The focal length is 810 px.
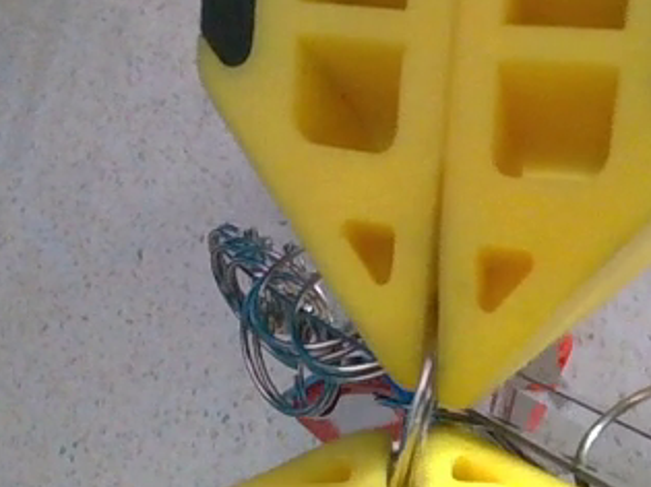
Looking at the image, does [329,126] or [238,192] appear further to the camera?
[238,192]

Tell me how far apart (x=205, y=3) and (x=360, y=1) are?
0.052 ft

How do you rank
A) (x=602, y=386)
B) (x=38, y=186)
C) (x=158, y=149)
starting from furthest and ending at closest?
1. (x=38, y=186)
2. (x=158, y=149)
3. (x=602, y=386)

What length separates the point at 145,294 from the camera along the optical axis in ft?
1.458

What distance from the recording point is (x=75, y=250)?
19.35 inches

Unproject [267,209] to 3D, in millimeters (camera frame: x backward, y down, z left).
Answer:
(-418, -18, 29)

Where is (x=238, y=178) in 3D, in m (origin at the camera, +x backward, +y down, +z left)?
(-0.438, -0.036, 0.046)

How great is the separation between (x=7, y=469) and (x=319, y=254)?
0.427 meters

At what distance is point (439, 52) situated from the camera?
70 mm

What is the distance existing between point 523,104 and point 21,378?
17.78 inches

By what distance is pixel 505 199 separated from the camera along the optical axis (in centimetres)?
7.0

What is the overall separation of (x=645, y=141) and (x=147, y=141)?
45.2 centimetres

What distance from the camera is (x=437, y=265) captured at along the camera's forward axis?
75mm

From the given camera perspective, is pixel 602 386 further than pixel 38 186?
No

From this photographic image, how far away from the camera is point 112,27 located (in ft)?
1.843

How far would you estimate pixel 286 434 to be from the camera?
1.190ft

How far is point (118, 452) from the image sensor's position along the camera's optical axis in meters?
0.412
